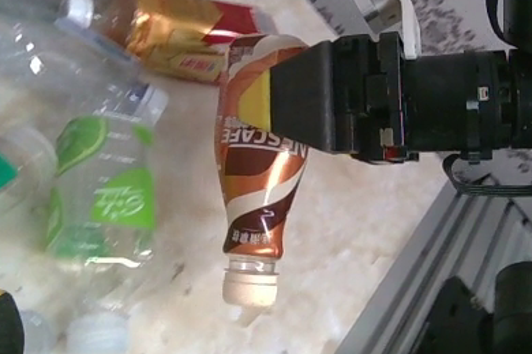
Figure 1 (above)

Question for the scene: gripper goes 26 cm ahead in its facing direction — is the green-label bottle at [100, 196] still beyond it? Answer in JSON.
{"estimate": false}
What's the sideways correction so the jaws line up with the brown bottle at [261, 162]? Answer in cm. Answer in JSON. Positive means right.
{"right_cm": -1.4}
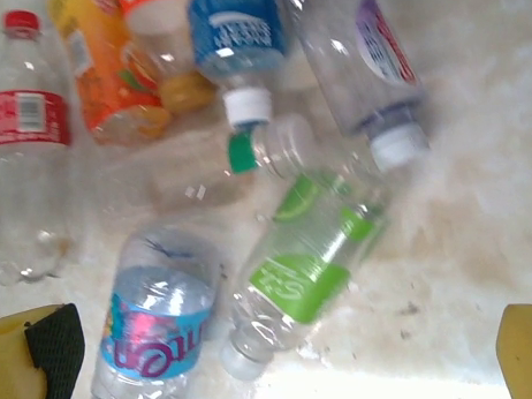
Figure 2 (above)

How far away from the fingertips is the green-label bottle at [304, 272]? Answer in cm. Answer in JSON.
{"estimate_cm": 16.3}
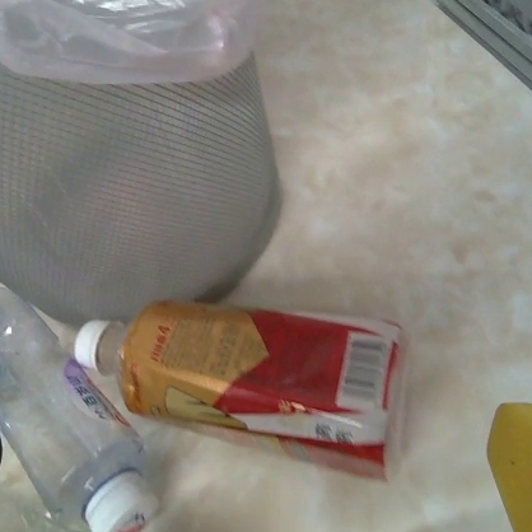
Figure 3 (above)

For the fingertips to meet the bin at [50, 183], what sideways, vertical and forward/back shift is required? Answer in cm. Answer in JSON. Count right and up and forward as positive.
{"right_cm": -8.2, "up_cm": 0.0, "forward_cm": 13.6}
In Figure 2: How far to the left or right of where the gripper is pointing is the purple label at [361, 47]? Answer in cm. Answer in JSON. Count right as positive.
{"right_cm": 4.3}
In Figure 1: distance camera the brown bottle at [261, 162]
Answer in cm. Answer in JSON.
{"estimate_cm": 31.1}
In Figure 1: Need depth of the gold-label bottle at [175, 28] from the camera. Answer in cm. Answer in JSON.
{"estimate_cm": 41.9}
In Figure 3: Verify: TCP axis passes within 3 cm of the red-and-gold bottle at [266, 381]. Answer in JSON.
{"estimate": false}
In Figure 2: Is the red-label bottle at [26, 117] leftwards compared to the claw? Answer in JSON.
{"estimate": true}
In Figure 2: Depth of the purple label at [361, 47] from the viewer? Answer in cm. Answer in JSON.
{"estimate_cm": 25.6}
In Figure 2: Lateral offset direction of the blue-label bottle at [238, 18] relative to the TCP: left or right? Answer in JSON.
{"estimate": "left"}
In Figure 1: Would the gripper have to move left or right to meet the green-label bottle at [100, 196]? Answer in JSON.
{"estimate": "left"}
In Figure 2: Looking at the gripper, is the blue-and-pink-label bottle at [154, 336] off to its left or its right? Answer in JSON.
{"estimate": "left"}
